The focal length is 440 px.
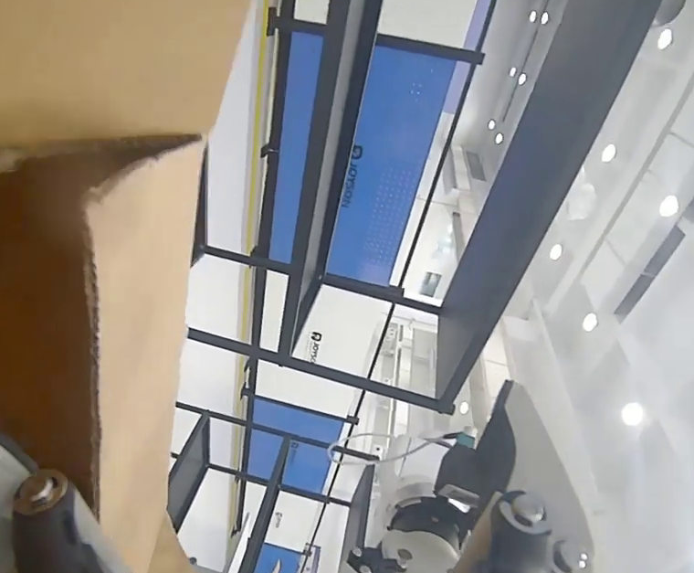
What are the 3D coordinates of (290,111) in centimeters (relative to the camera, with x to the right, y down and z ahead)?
(-35.3, -106.5, 288.4)

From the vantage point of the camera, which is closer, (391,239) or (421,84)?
(421,84)

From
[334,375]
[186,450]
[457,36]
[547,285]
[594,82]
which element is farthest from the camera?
[547,285]

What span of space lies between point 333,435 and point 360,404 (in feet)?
1.338

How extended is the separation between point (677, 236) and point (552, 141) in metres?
4.846

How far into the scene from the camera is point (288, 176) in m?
3.112

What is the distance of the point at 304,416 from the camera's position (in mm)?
3895

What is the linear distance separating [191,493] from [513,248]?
4.889 ft

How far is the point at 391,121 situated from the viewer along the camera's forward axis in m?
2.749

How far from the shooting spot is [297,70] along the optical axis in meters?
2.760

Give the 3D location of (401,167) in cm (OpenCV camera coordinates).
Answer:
(32.2, -71.0, 288.9)

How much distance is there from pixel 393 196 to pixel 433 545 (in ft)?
9.104

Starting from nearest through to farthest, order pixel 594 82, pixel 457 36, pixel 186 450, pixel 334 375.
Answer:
pixel 594 82 → pixel 334 375 → pixel 186 450 → pixel 457 36

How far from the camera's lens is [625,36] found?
572 mm

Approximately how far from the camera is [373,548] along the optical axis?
12.00 inches

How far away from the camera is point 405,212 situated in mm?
3038

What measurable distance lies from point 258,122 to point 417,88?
99.0 centimetres

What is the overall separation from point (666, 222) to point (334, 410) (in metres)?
3.660

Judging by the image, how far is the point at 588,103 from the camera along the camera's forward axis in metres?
0.624

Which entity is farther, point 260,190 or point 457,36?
point 260,190

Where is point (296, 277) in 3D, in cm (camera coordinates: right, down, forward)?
(-9.0, -1.6, 79.3)

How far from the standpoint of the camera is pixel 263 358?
0.892 meters

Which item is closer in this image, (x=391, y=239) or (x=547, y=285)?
(x=391, y=239)
